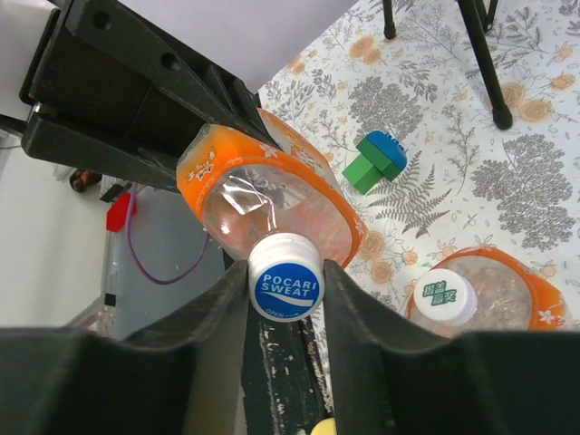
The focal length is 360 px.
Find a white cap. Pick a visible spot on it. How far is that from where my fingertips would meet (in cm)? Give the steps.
Where the fingertips would meet: at (287, 267), depth ≈ 14.9 cm
White cap: at (444, 296), depth ≈ 19.1 cm
Forward = object depth - fingertip depth = 19.1 - 14.9 = 4.2 cm
Right of the fingertips ≈ 8.5 cm
Down from the fingertips ≈ 2.2 cm
Straight-line distance = √(forward² + right² + down²) = √(4.2² + 8.5² + 2.2²) = 9.7 cm
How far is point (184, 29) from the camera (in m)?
0.684
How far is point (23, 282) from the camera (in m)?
2.126
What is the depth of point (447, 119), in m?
0.457
